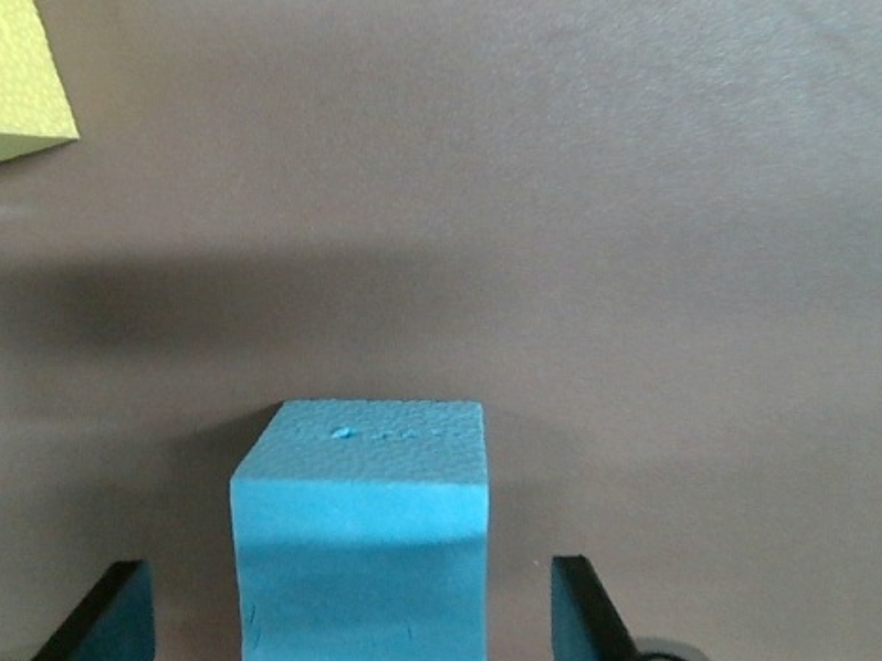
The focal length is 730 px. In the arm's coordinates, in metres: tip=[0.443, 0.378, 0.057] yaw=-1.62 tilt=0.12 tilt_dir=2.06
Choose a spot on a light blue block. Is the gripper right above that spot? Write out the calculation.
Light blue block: at (363, 558)
Spot straight below the gripper: (354, 565)
Offset right in the image ~ 0.003 m
Offset up in the image ~ 0.001 m
Image right, in the arm's axes = (cos(yaw), sin(yaw)) = (cos(-1.62), sin(-1.62)) = (-0.049, -0.999)
Image up, in the arm's axes = (-sin(yaw), cos(yaw)) = (0.999, -0.049)
Move = offset right * image right + offset up * image up = 0.003 * (-0.049, -0.999) + 0.001 * (0.999, -0.049) = (0.001, -0.003) m
Target = tip + move = (0.443, 0.378) + (0.001, -0.003) = (0.444, 0.375) m
Length of the move = sqrt(0.001**2 + (-0.003)**2) = 0.003 m
Lined up (within 0.02 m)? 0.003 < 0.02, so yes
